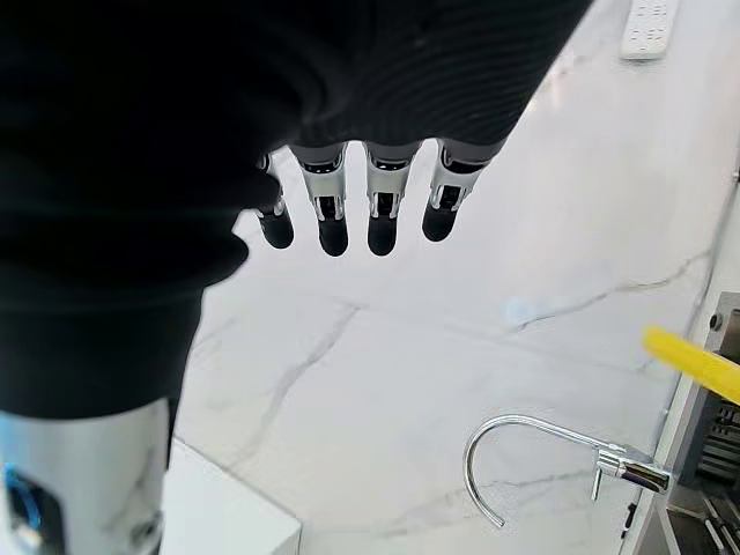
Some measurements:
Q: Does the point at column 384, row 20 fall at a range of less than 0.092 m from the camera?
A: Yes
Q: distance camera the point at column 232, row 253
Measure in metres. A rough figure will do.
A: Its depth is about 0.07 m.
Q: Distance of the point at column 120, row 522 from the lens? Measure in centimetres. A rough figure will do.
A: It's about 6 cm away.
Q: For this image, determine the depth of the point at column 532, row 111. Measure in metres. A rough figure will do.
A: About 0.77 m from the camera.
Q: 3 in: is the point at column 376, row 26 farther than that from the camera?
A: No
